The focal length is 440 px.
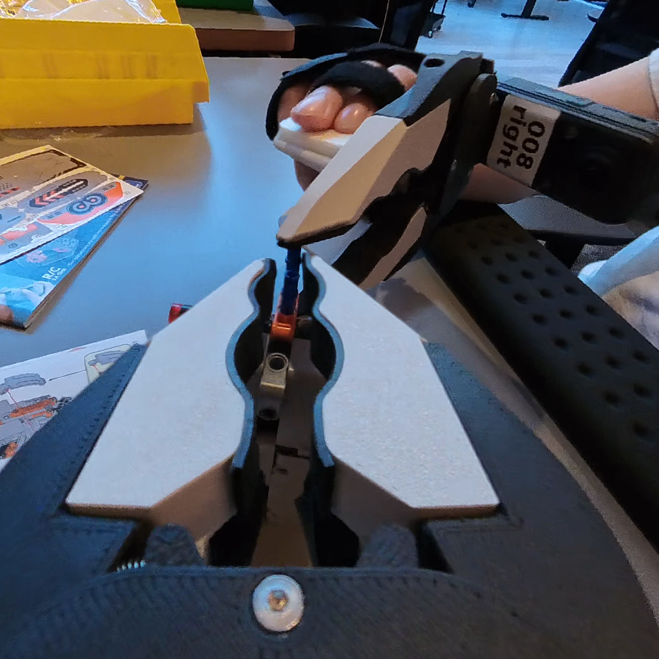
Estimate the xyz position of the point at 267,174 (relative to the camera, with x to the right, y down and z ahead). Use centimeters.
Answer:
(-6.4, -15.8, 42.7)

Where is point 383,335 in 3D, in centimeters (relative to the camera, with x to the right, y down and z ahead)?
(1.1, 0.1, 9.9)

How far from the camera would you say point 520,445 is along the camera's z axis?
0.078 meters

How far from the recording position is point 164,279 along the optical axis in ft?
1.004

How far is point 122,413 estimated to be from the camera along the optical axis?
0.077m

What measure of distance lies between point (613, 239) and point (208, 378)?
2.270 ft

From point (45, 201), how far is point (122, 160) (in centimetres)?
9.3

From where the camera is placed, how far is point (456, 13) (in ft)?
14.016

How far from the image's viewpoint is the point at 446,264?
0.356m

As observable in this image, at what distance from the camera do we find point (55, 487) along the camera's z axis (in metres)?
0.065

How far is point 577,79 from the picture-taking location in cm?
177.9

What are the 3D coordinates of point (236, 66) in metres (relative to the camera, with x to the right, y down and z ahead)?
(-0.142, -0.400, 0.622)

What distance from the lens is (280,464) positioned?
17.1 centimetres

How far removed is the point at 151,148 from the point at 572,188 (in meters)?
0.385

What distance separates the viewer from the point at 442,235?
367mm
